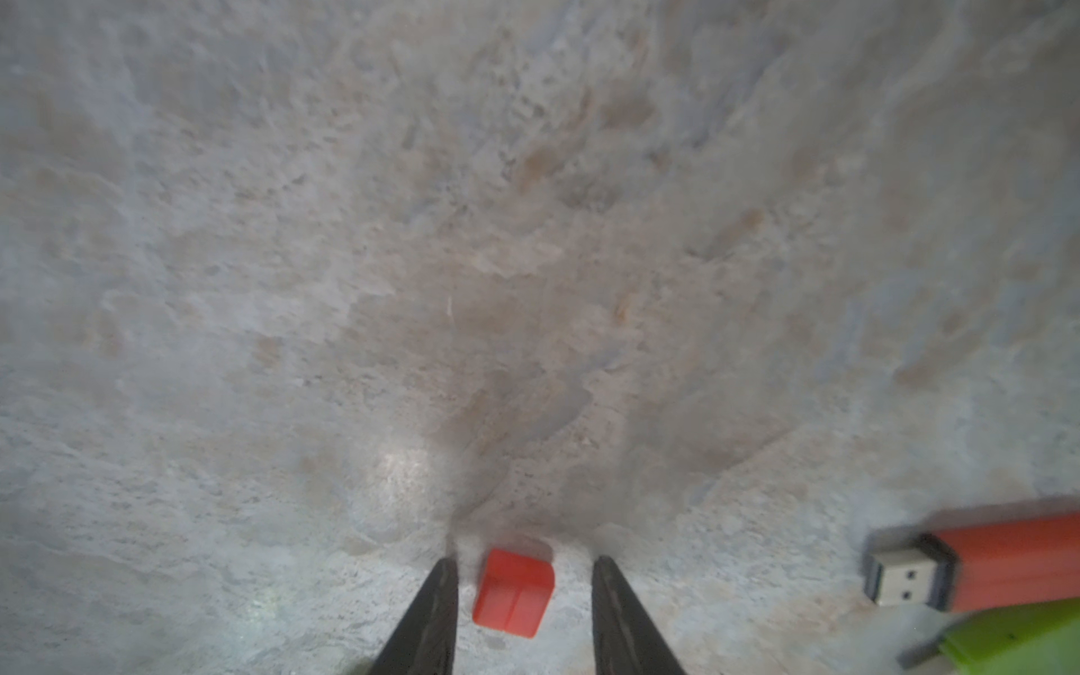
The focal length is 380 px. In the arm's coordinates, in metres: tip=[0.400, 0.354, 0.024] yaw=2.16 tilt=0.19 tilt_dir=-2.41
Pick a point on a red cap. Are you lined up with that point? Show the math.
Red cap: pixel (513, 590)
Spot straight below the gripper: (526, 573)
Error right in the image: about -0.004 m
Error up in the image: about 0.000 m
Image right, in the arm's axes = (cos(yaw), sin(yaw)) = (cos(2.16), sin(2.16)) = (-0.556, 0.831)
Image up, in the arm's axes = (-sin(yaw), cos(yaw)) = (-0.831, -0.556)
Move = error right * image right + error up * image up = -0.004 * (-0.556, 0.831) + 0.000 * (-0.831, -0.556) = (0.002, -0.003) m
New position = tip + move = (0.400, 0.354) + (0.002, -0.003) = (0.402, 0.351) m
Distance to move = sqrt(0.002^2 + (-0.003)^2) = 0.004 m
Lined up (within 0.02 m)? 0.004 < 0.02, so yes
